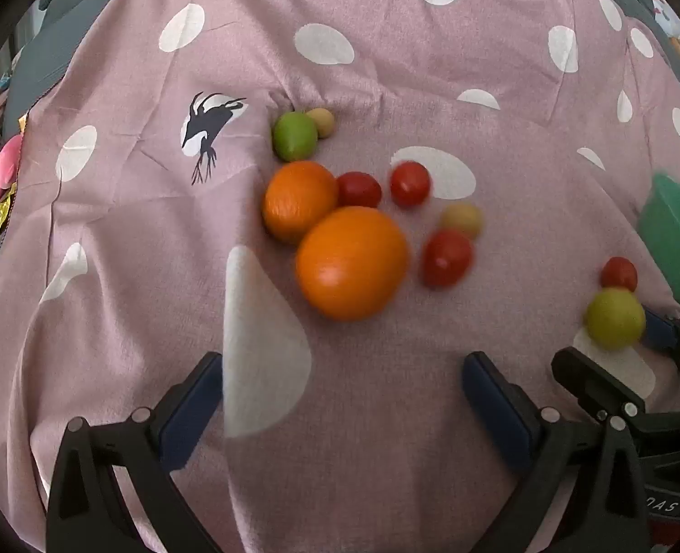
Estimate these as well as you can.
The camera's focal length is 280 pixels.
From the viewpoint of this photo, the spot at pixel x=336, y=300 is 9.8 cm away.
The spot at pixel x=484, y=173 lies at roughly 20.0 cm from the camera.
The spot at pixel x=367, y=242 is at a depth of 9.7 cm.
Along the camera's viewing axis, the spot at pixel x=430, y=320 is 12.4 cm out.
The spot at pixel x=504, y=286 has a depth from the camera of 13.6 cm.
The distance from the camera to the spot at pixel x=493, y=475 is 7.9 cm.
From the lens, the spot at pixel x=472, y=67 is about 23.6 cm away.
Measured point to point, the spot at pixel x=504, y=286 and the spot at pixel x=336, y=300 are 10.0 cm apart.
